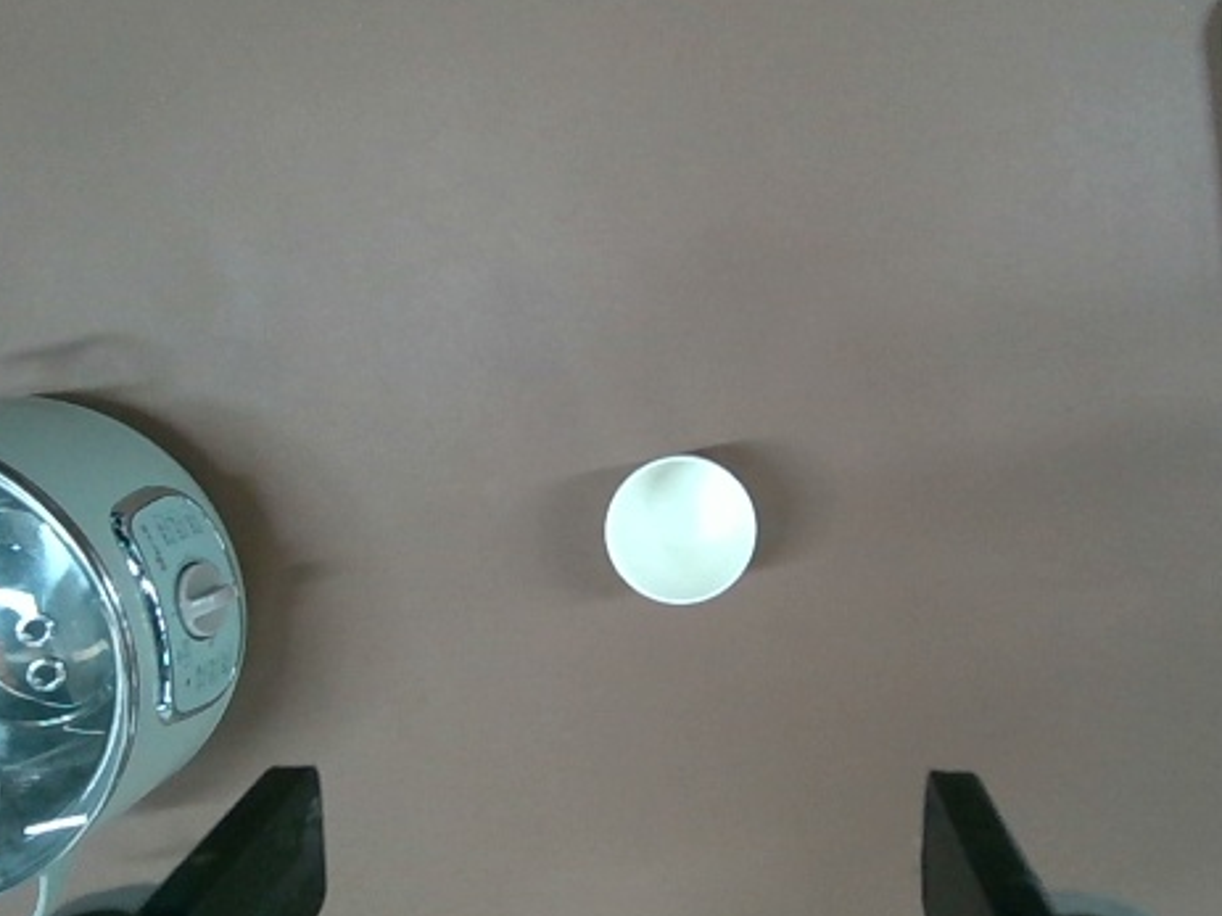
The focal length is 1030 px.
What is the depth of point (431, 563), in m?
0.62
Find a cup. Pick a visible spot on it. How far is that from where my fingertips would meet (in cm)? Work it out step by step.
Where the fingertips would meet: pixel (622, 826), depth ~ 16.4 cm
Cup: pixel (682, 518), depth ~ 56.7 cm
Forward = object depth - fingertip depth = 56.7 - 16.4 = 40.3 cm
Right of the fingertips ~ 0.8 cm
Down from the fingertips ~ -1.8 cm
Total distance = sqrt(forward**2 + right**2 + down**2) = sqrt(40.3**2 + 0.8**2 + (-1.8)**2) = 40.3 cm
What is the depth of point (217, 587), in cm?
56.7
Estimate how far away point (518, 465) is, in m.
0.61
